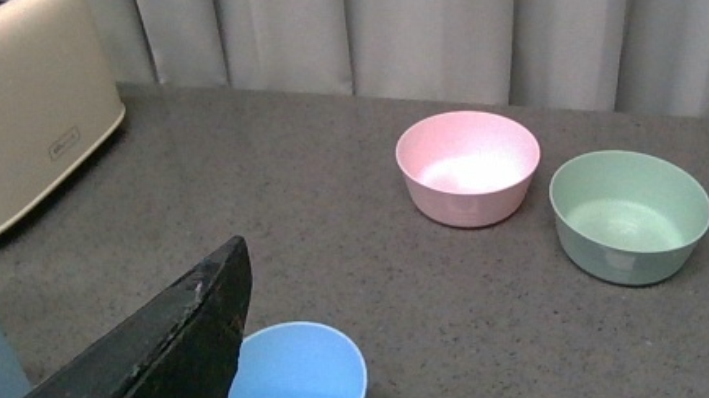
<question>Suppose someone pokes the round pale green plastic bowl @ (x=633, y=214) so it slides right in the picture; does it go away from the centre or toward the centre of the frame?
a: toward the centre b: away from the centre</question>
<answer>b</answer>
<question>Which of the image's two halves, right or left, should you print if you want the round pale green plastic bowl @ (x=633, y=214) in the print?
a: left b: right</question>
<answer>b</answer>
